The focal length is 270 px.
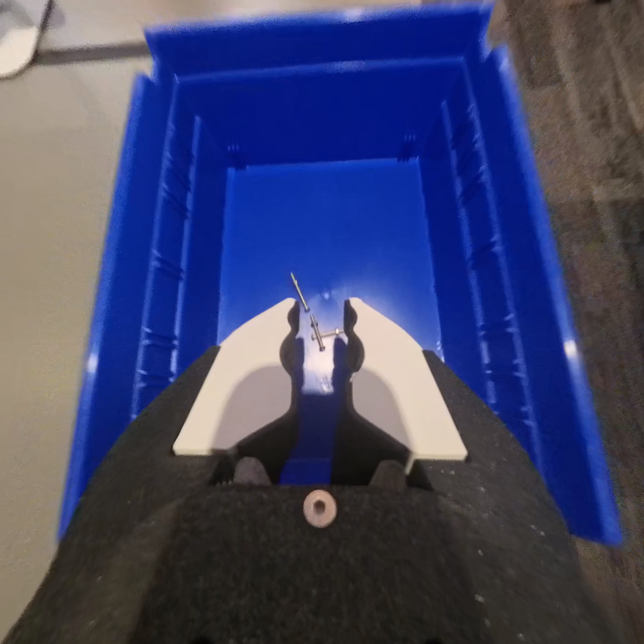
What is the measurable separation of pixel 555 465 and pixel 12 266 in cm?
43.0

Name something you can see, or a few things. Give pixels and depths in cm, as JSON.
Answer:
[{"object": "open blue bin", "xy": [167, 244], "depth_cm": 17.2}]

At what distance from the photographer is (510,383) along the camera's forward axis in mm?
146

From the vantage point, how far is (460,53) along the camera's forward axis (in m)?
0.179

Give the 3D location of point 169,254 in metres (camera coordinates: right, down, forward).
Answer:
(-0.098, -0.044, 0.174)

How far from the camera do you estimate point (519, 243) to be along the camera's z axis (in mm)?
138

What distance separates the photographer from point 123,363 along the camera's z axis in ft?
0.450

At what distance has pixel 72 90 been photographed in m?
0.298

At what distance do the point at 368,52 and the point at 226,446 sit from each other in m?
0.246

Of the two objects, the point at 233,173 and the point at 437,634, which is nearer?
the point at 437,634

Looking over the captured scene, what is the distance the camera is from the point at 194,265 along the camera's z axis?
0.652 ft

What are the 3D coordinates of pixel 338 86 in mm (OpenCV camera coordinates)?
(12, -172, 197)

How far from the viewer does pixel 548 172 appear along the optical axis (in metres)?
1.092

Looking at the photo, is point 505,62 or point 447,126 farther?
point 447,126

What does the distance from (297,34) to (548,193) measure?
1.325m

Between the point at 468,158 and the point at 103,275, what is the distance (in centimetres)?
22.6

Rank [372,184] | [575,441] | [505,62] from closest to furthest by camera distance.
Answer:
[575,441] → [505,62] → [372,184]

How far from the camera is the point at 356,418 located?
7.0cm
